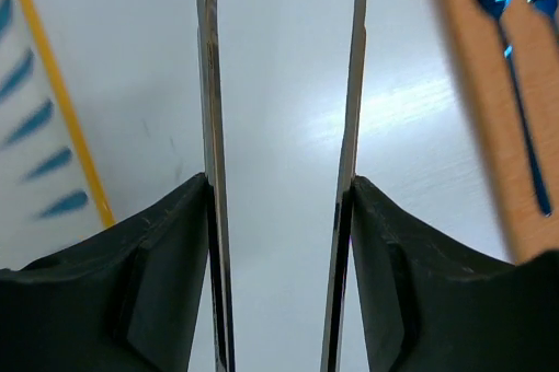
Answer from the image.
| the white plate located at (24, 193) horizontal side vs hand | left |
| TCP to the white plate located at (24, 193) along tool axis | 7.3 centimetres |
